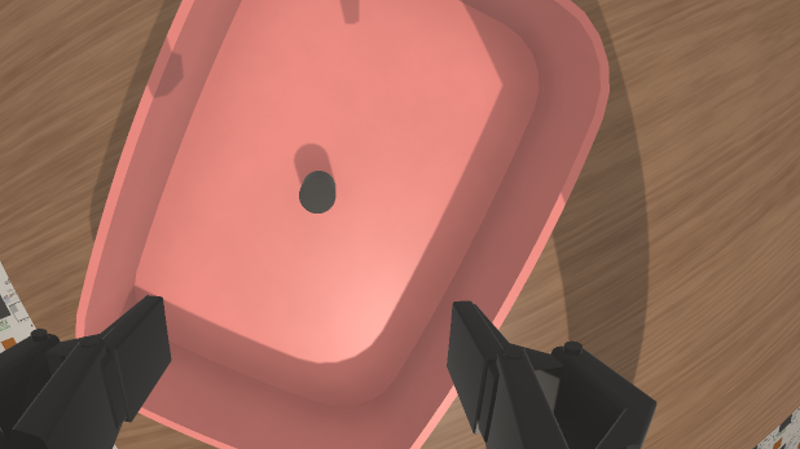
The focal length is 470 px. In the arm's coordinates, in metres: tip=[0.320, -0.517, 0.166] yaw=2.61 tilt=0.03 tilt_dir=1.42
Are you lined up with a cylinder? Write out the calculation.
Cylinder: pixel (317, 192)
Going straight down, the gripper lands at: (322, 205)
Error right in the image ≈ -0.001 m
Error up in the image ≈ 0.014 m
Image right, in the arm's axes = (cos(yaw), sin(yaw)) = (cos(2.61), sin(2.61)) = (-0.862, 0.507)
Image up, in the arm's axes = (-sin(yaw), cos(yaw)) = (-0.507, -0.862)
Move = error right · image right + error up · image up = -0.001 · (-0.862, 0.507) + 0.014 · (-0.507, -0.862) = (-0.006, -0.013) m
Goal = tip + move = (0.320, -0.517) + (-0.006, -0.013) = (0.314, -0.530) m
Distance to move = √((-0.006)² + (-0.013)²) = 0.014 m
Lined up (within 0.02 m)? 0.014 < 0.02, so yes
